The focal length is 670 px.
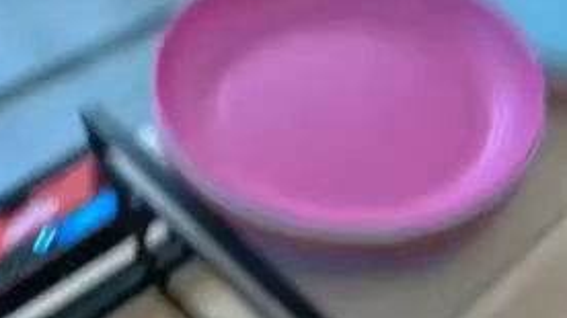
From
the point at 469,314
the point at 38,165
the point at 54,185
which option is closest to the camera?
the point at 469,314

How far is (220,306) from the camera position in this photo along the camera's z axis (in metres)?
0.471

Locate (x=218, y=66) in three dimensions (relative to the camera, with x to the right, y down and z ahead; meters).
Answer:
(-0.032, -0.047, 0.365)

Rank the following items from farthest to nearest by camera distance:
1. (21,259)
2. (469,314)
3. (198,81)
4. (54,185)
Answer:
(54,185)
(21,259)
(469,314)
(198,81)

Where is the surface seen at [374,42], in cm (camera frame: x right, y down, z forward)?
(5.2, -6.5, 38.1)

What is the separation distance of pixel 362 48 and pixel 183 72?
100 millimetres

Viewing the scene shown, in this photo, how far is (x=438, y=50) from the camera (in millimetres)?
372

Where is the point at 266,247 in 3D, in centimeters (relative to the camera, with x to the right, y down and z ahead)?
(-0.7, 4.0, 29.8)

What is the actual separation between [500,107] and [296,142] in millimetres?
107

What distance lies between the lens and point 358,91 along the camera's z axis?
361 millimetres

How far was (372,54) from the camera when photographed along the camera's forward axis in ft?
1.233

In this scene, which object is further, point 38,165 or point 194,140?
point 38,165

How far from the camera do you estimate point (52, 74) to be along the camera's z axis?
1.900 metres

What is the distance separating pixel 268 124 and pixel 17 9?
1.949 m

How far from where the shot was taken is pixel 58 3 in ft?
6.949

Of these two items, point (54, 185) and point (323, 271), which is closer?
point (323, 271)

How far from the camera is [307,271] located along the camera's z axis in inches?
12.07

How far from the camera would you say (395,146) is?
1.093 ft

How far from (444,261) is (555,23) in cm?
19.5

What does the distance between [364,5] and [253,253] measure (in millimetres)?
167

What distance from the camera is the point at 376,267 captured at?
1.034 feet

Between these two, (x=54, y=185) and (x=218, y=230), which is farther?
(x=54, y=185)

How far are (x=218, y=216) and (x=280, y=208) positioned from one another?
0.100 ft
